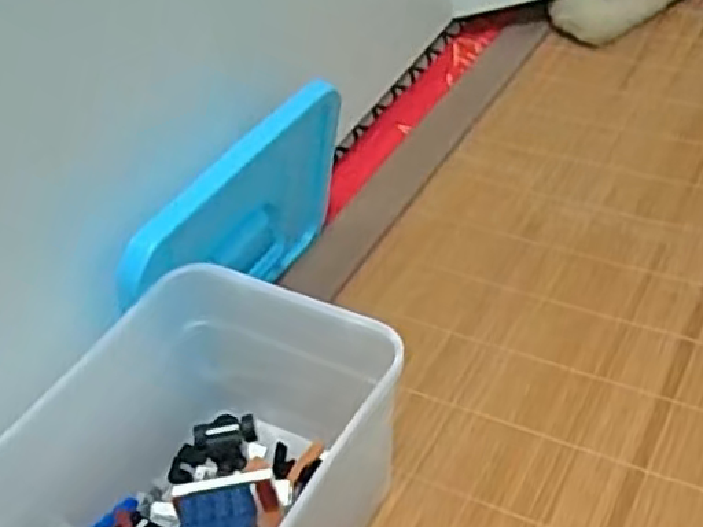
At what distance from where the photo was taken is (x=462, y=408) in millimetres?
559

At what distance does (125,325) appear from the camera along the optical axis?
1.549 feet

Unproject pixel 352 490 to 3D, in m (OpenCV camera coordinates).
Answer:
(0.000, 0.118, 0.444)

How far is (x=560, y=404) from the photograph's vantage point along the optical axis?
550 mm

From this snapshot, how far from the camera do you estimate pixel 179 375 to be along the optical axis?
516 millimetres

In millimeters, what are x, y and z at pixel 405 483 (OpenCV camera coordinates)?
(33, 133, 515)

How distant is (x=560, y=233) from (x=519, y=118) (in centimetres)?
16.4

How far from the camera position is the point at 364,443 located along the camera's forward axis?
430 mm

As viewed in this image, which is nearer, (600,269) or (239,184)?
(239,184)

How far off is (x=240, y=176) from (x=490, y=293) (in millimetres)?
207

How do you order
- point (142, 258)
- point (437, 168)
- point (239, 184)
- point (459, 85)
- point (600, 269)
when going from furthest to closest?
point (459, 85)
point (437, 168)
point (600, 269)
point (239, 184)
point (142, 258)

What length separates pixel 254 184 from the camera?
0.569 metres

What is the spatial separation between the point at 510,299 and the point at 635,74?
341 mm

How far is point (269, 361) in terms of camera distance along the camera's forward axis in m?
0.568

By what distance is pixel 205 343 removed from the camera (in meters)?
0.528

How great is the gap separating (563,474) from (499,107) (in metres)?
0.411

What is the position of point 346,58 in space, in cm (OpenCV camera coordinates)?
(-0.3, -15.3, 67.7)

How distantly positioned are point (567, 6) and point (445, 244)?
38.2 cm

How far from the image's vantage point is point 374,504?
0.496 meters

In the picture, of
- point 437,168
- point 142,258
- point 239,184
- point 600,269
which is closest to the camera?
point 142,258

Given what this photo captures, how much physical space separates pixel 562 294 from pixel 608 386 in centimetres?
9.4

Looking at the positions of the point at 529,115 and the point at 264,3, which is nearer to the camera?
the point at 264,3

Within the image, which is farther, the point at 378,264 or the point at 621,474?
the point at 378,264
